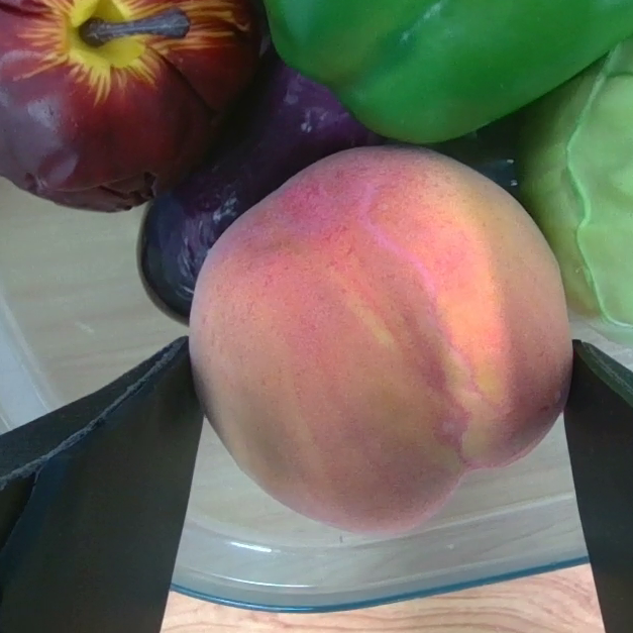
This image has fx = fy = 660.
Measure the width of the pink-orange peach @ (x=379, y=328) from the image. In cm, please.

7.2 cm

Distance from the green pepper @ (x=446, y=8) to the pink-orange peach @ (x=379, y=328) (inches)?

About 2.1 in apart.

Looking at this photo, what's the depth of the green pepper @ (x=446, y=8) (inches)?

4.3 in or so.

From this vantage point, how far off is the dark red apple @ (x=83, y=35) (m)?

Depth: 0.117 m.

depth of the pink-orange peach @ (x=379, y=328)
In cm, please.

Approximately 10.9 cm.

